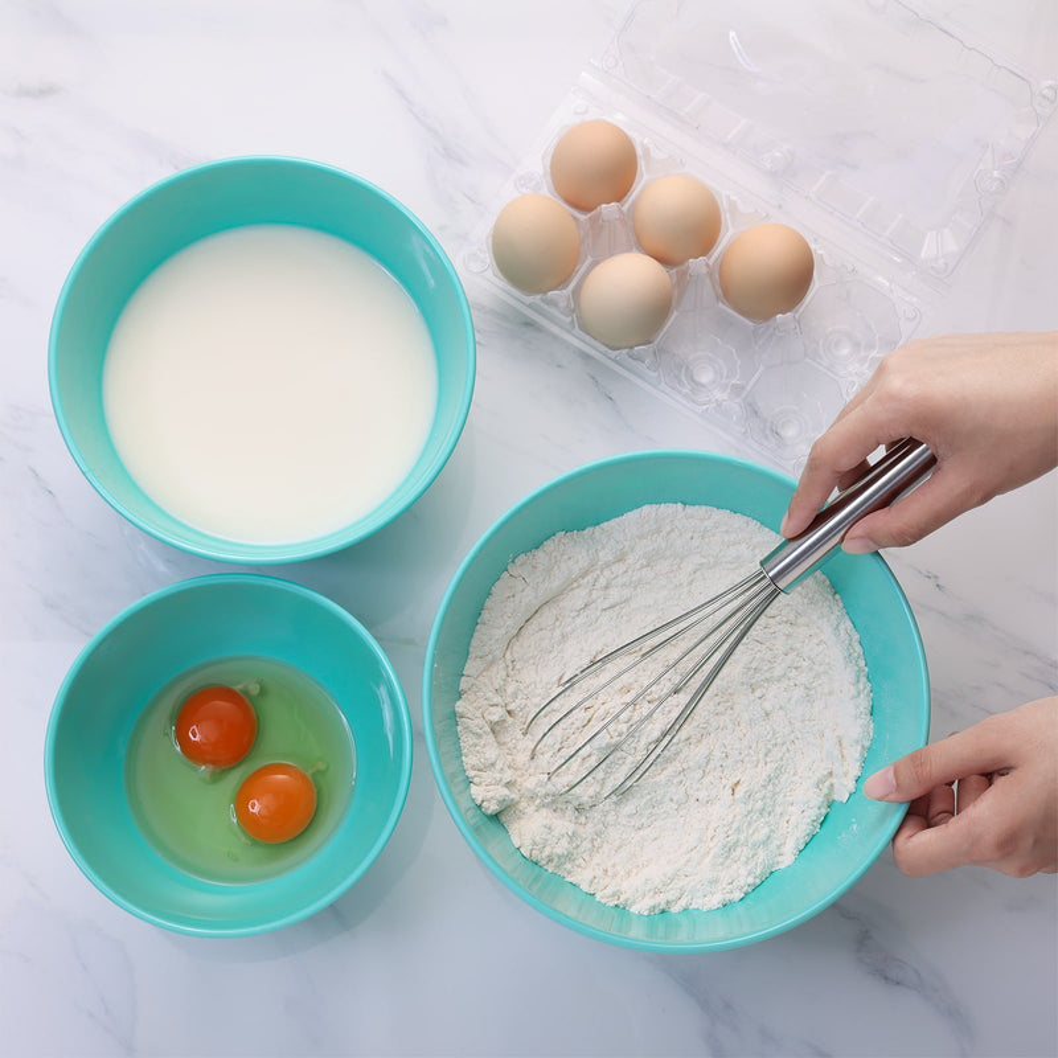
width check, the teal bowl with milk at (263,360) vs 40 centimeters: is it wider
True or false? false
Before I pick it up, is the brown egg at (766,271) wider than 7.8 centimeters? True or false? false
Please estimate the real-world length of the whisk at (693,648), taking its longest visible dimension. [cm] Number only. 24.2
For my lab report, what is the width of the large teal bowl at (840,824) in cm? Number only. 24.0
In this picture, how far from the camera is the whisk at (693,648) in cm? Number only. 71.9
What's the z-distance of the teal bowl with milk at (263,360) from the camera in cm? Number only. 74.8
